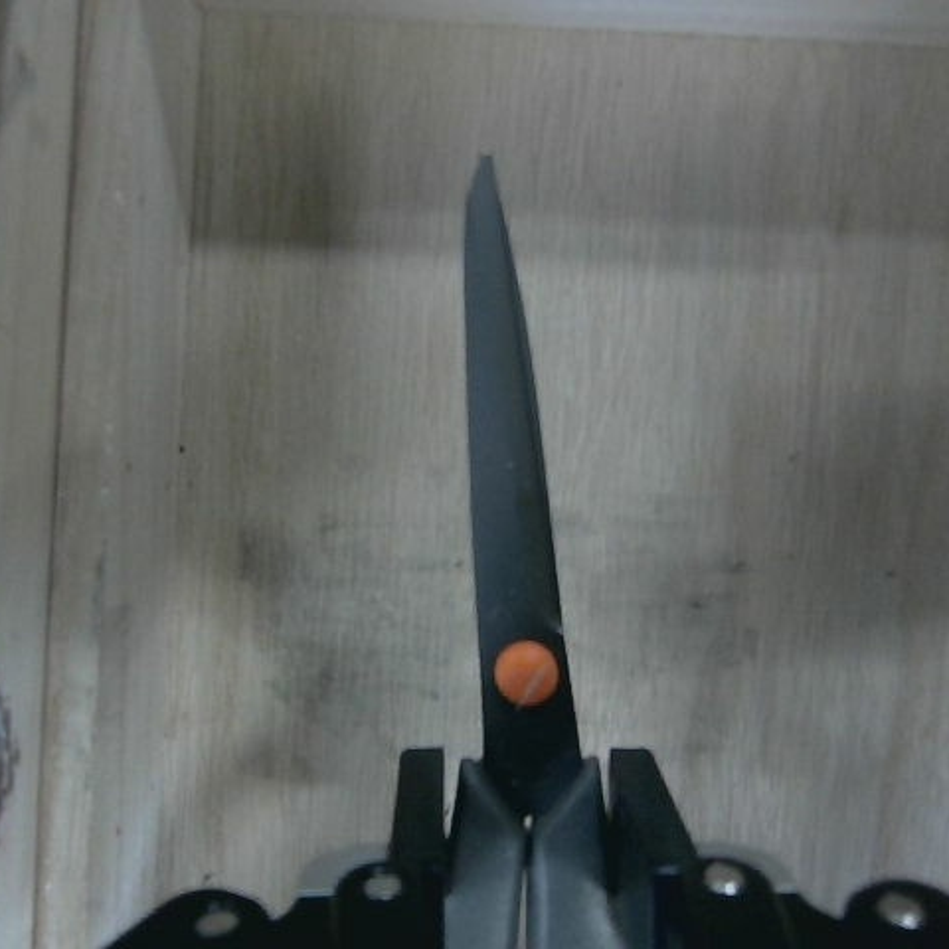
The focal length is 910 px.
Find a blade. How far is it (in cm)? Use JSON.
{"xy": [530, 742], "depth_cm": 14.4}
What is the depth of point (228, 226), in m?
0.200
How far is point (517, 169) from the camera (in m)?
0.198
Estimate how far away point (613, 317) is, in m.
0.198
